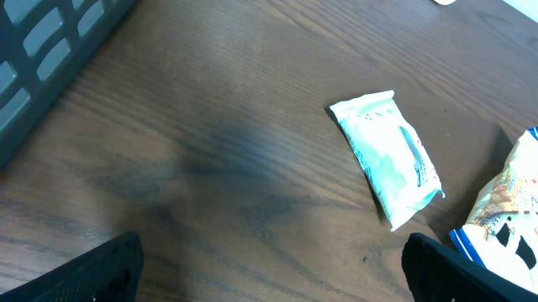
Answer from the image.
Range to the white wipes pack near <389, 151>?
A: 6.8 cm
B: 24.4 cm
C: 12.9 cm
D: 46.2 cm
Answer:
B: 24.4 cm
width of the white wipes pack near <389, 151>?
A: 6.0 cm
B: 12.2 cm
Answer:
A: 6.0 cm
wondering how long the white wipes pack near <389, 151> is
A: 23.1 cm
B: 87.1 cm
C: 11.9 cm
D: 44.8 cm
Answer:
C: 11.9 cm
